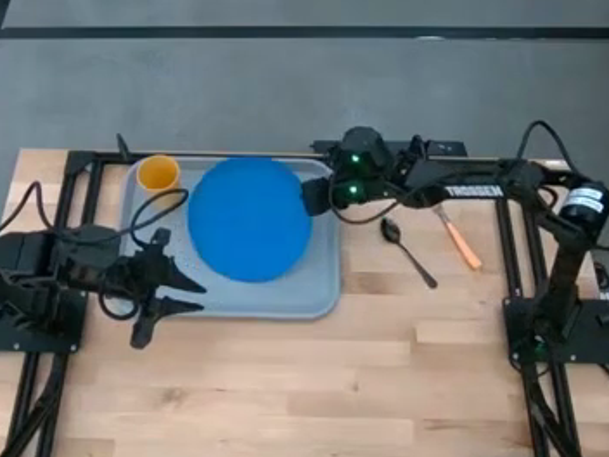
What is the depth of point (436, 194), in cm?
85.5
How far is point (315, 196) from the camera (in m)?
0.943
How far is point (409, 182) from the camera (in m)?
0.873
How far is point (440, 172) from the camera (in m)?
0.853
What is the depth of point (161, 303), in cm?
80.7
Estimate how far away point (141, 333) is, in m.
0.767
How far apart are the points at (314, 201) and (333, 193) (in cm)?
6.2
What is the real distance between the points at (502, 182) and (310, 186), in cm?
31.6
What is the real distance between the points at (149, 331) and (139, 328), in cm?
1.5
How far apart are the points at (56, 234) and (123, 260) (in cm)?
9.8
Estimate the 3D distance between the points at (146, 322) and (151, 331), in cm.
1.4
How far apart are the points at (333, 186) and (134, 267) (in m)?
0.393
